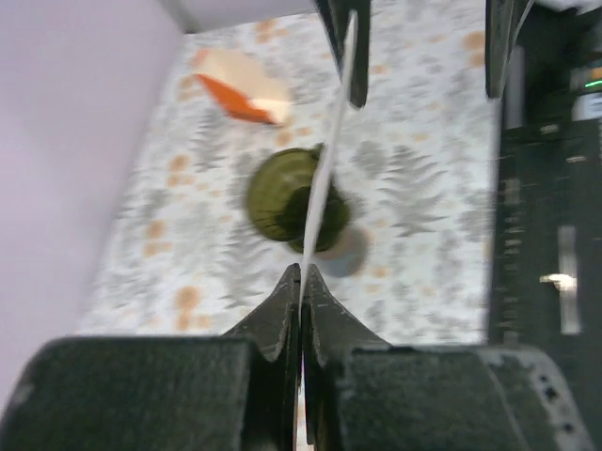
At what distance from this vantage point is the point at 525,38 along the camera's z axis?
0.459 metres

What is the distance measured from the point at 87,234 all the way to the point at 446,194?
66.8 cm

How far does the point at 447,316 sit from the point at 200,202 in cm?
47.4

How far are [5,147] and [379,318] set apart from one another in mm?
648

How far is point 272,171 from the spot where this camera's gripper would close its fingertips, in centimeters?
28.1

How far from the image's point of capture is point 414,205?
54.6 centimetres

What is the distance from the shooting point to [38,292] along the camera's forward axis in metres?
0.646

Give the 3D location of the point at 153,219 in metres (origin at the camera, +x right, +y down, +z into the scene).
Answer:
(-0.305, -0.014, 0.734)

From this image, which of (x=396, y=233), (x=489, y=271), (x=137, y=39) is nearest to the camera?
(x=489, y=271)

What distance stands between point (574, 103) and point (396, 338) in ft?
1.321

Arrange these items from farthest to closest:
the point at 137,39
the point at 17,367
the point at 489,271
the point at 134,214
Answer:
1. the point at 137,39
2. the point at 134,214
3. the point at 17,367
4. the point at 489,271

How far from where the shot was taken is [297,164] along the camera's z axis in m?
0.413

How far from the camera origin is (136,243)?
2.392 feet

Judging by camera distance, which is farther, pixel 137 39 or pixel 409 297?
pixel 137 39

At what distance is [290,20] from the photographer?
79.0cm

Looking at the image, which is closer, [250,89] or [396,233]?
[396,233]

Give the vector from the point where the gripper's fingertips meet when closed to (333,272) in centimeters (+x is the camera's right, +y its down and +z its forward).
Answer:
(4.2, 5.0, 40.8)

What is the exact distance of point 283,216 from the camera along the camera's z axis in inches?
17.14

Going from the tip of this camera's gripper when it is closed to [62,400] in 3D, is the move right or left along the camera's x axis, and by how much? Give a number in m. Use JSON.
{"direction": "left", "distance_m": 0.018}

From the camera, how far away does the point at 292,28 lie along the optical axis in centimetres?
77.8

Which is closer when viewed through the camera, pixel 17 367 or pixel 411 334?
pixel 411 334

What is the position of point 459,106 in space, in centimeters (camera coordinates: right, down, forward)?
(23.9, -18.8, 57.4)

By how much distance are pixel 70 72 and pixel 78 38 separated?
0.071 meters

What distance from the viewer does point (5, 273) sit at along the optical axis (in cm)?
59.9

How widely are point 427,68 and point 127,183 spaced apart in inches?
25.46

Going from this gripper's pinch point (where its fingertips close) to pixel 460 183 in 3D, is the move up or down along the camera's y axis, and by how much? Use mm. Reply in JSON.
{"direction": "up", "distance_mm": 82}

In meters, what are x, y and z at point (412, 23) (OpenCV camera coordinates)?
(0.192, -0.370, 0.664)
